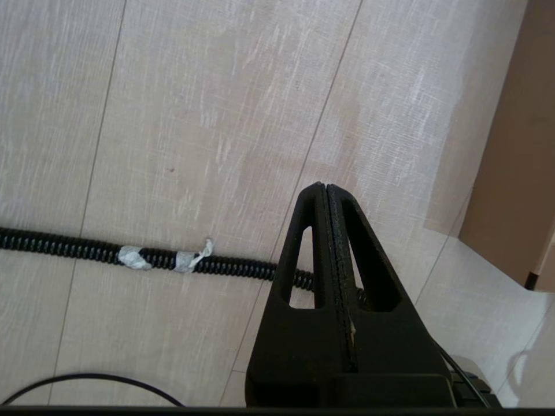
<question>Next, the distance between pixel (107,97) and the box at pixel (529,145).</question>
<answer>40.9cm</answer>
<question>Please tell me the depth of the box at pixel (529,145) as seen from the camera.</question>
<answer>35.1cm</answer>
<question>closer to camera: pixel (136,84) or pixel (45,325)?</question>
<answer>pixel (136,84)</answer>
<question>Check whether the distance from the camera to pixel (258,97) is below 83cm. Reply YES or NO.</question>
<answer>YES</answer>
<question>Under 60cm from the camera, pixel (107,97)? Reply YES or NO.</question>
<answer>YES</answer>
